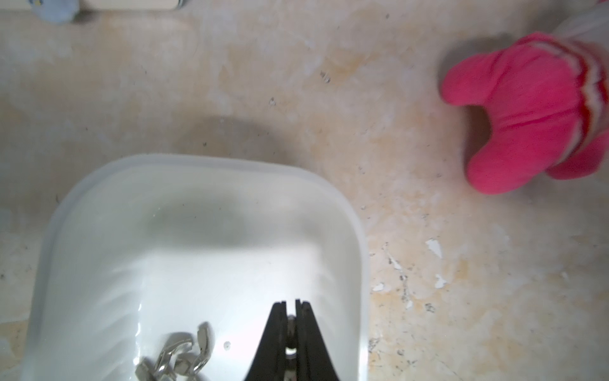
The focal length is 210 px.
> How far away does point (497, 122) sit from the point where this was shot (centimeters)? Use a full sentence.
Point (497, 122) has a depth from the camera of 16.8cm.
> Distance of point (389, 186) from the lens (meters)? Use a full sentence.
Measured from the camera, point (389, 186) is 0.188m away.
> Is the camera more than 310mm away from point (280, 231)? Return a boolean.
False
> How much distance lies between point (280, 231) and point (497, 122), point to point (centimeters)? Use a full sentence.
The actual distance between point (280, 231) and point (497, 122) is close to 19.0cm.
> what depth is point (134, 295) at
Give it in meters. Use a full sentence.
Seen from the camera, point (134, 295) lies at a depth of 0.156m.
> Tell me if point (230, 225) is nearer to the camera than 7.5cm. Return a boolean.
False
